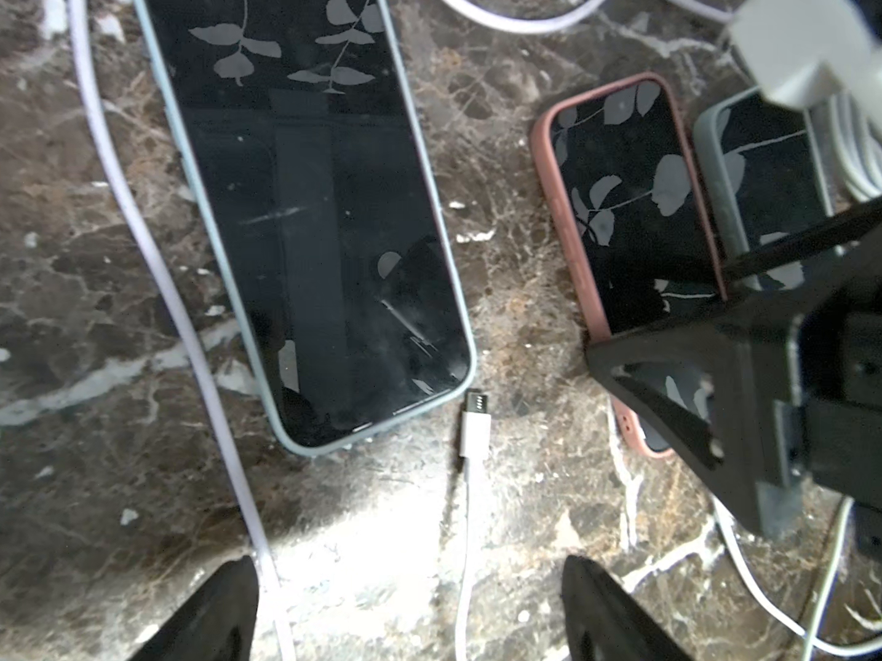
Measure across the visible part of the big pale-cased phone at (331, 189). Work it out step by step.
Actual size ≈ 7.5 cm
Endpoints: (205, 226), (428, 162)
Size in the image = √((428 - 205)² + (226 - 162)²) = 232 px
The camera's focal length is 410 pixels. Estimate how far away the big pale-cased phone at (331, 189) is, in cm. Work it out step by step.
Distance from the camera = focal length × actual size / size in the image = 410 × 7.5 / 232 = 13.3 cm
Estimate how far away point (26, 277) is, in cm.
11.3
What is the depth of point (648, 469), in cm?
19.5
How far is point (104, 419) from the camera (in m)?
0.12
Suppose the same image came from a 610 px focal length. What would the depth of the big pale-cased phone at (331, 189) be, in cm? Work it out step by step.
Distance from the camera = focal length × actual size / size in the image = 610 × 7.5 / 232 = 19.7 cm
